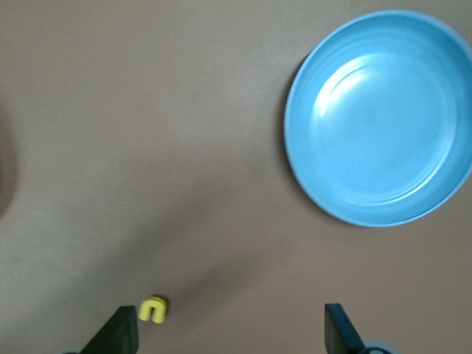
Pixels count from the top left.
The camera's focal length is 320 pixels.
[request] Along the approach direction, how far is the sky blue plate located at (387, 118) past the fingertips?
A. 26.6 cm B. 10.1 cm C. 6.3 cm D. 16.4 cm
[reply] D
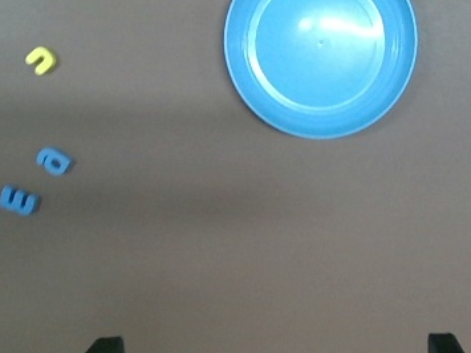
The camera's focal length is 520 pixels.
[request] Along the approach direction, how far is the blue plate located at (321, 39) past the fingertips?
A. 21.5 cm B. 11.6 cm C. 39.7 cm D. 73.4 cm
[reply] C
